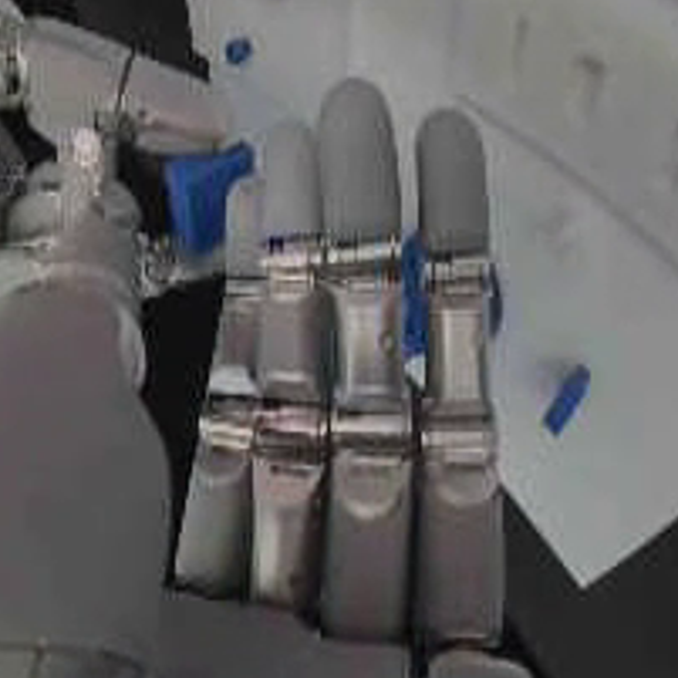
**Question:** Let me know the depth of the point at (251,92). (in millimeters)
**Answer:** Roughly 297 mm.

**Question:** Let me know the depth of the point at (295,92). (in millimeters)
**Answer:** Roughly 260 mm.

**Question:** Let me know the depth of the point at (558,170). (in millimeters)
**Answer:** Roughly 176 mm.

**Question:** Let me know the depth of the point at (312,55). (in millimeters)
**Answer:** Roughly 235 mm.

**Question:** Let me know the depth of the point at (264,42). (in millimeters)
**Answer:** Roughly 255 mm.

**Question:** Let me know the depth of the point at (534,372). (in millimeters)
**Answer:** Roughly 234 mm.

